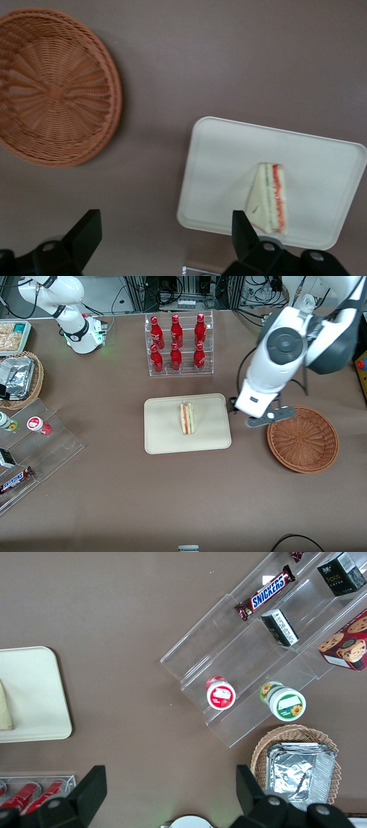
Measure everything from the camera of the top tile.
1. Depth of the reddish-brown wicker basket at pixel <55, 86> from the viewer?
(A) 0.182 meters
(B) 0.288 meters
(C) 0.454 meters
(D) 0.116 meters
C
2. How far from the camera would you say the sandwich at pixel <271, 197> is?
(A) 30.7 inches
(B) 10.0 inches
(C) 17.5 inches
C
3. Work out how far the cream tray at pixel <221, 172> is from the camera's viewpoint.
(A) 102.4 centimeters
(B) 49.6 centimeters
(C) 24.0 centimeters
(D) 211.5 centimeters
B
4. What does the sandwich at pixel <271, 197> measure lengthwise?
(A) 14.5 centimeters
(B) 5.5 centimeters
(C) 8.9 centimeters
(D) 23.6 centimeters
A
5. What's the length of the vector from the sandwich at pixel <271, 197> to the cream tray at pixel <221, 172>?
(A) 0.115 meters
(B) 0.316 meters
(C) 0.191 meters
A
